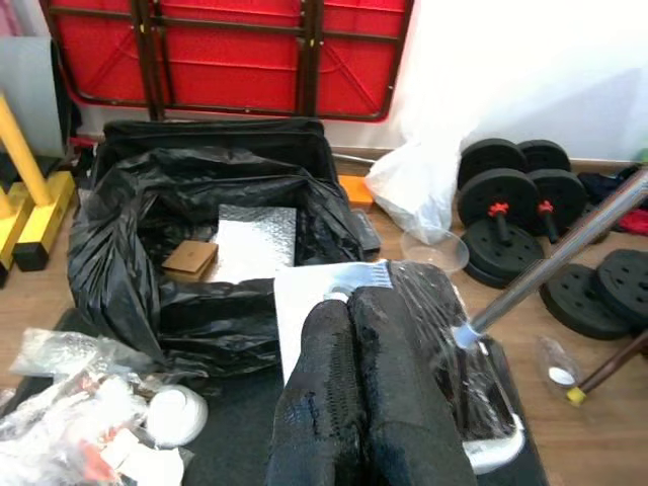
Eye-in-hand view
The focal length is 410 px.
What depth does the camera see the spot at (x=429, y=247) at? 1101 millimeters
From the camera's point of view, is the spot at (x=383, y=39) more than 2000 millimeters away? no
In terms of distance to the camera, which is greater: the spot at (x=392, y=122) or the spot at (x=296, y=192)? the spot at (x=392, y=122)
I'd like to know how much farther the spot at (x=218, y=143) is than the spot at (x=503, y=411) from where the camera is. 389 millimeters
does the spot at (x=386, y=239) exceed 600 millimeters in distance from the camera yes
